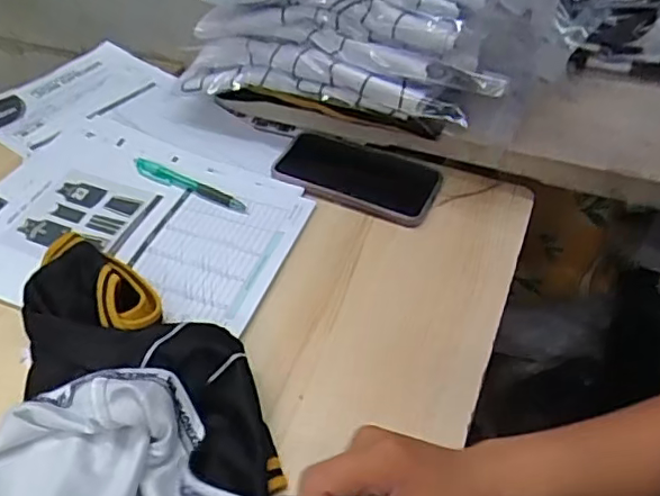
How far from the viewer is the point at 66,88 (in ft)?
2.56

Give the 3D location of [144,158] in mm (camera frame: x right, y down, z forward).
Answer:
(-196, -95, 671)

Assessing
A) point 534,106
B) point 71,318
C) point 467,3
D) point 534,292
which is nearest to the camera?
point 71,318

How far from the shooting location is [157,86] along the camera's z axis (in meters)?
0.76

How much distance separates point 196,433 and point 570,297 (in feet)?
2.11

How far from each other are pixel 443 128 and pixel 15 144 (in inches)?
18.38

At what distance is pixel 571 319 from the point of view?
0.95 m

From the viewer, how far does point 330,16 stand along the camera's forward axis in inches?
23.80

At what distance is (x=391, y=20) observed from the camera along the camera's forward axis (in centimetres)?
57.9

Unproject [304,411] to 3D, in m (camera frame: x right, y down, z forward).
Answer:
(-0.020, 0.126, 0.488)

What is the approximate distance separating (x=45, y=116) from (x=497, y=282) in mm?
542

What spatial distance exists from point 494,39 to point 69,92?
50.5 centimetres

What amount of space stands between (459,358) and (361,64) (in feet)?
0.95

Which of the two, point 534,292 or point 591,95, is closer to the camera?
point 591,95

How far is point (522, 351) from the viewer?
3.228ft

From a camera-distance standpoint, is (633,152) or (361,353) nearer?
(361,353)

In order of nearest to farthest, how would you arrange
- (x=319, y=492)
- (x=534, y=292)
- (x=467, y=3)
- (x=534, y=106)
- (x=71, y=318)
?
(x=319, y=492) < (x=71, y=318) < (x=467, y=3) < (x=534, y=106) < (x=534, y=292)

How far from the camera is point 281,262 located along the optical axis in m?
0.58

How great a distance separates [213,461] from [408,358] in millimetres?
177

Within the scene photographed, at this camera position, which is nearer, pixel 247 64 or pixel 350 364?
pixel 350 364

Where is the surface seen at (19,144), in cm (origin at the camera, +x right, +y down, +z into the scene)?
(-34.4, -11.4, 70.2)

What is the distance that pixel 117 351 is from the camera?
1.581 ft

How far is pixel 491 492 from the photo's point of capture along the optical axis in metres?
0.34
